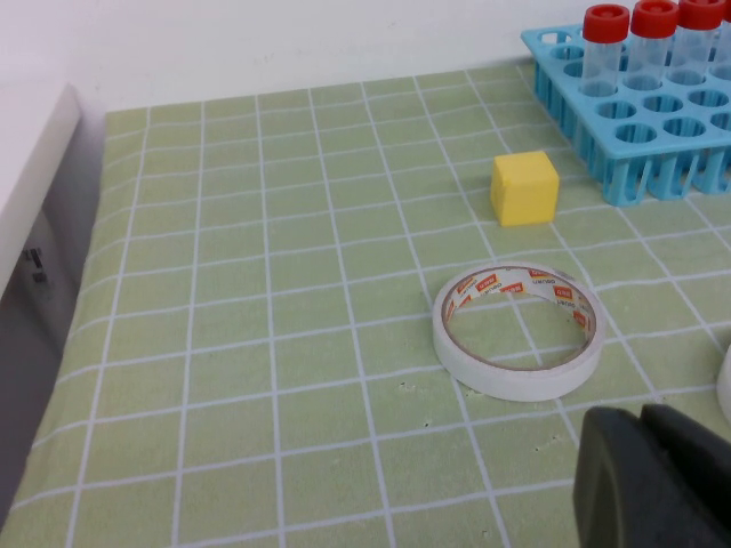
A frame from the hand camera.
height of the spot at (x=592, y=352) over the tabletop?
1.7 cm
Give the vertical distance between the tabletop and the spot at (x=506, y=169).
3.6 cm
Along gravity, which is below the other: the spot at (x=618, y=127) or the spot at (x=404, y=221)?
the spot at (x=404, y=221)
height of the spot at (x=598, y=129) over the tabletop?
5.1 cm
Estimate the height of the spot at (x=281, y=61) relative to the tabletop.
3.1 cm
